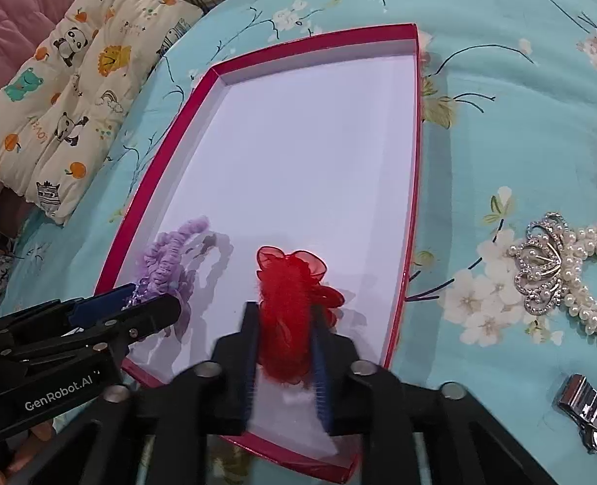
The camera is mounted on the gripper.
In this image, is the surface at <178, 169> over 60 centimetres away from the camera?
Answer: nope
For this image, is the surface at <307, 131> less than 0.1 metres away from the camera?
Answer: nope
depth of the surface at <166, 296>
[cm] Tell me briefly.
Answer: Seen from the camera, the surface at <166, 296> lies at a depth of 16.3 centimetres.
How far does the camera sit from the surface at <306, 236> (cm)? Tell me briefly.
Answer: The surface at <306, 236> lies at roughly 17.5 centimetres from the camera.
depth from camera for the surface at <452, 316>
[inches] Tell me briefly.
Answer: In camera coordinates, the surface at <452, 316> has a depth of 4.9 inches.
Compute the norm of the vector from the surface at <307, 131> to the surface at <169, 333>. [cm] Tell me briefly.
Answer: Going straight from the surface at <307, 131> to the surface at <169, 333> covers 17.2 centimetres.
